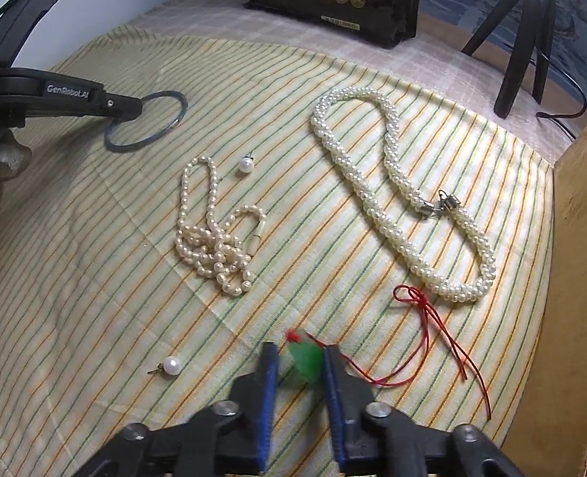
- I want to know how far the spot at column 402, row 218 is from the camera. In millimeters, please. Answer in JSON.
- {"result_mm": 152}
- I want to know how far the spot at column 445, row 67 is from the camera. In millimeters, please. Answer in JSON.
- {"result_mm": 242}
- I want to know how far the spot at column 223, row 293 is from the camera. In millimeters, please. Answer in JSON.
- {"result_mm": 133}
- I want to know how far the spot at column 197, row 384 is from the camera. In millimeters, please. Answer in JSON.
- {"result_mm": 114}
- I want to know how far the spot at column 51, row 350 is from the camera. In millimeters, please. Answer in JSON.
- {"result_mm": 121}
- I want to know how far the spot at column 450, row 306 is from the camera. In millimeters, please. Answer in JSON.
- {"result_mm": 126}
